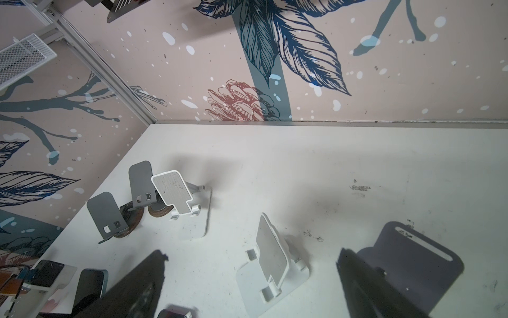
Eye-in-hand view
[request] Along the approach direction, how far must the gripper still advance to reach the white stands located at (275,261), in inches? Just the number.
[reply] 2.9
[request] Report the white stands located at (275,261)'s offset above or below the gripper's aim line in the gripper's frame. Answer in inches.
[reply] down: 4.2
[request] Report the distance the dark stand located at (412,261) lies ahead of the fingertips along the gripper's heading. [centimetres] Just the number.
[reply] 5.2
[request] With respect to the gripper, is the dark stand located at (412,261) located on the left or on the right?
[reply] right
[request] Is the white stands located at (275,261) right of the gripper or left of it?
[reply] right
